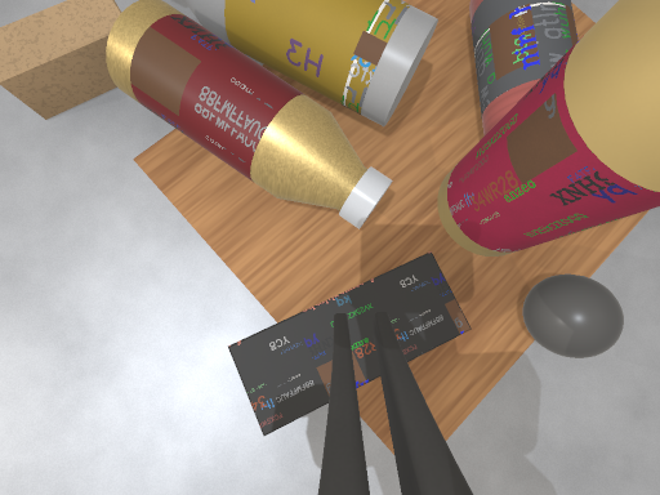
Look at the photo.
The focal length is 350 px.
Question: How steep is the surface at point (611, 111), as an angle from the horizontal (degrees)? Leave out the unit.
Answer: 90

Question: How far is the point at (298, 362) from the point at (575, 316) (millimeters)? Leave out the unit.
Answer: 130

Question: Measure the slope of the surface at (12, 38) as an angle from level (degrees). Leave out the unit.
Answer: 0

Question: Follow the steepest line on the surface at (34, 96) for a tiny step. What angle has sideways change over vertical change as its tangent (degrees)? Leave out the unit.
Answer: 0

